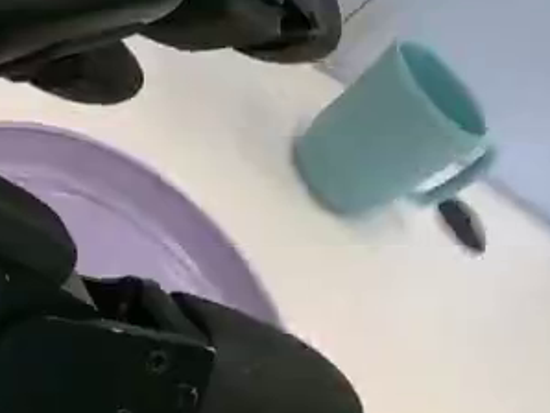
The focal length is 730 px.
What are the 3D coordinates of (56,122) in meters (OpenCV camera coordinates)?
(-0.102, -0.039, 0.330)

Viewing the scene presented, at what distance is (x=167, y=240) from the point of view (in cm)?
32.4

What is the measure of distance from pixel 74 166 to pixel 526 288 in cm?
41.6

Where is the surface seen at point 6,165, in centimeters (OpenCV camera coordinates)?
(-10.6, -1.6, 27.8)

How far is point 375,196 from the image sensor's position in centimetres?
44.7

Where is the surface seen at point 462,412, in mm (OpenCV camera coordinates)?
(106, 118, 432)

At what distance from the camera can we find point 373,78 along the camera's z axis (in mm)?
422

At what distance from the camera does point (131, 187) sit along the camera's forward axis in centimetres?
31.6

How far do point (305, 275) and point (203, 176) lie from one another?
7.8 centimetres

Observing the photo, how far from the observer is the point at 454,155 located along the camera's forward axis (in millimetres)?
417

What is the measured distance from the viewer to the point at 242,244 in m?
0.378

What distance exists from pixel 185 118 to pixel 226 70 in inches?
2.95

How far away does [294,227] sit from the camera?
421mm

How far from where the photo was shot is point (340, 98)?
446 mm

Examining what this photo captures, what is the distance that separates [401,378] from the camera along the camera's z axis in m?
0.407

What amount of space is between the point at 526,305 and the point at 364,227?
0.181m

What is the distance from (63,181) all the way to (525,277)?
0.425 meters
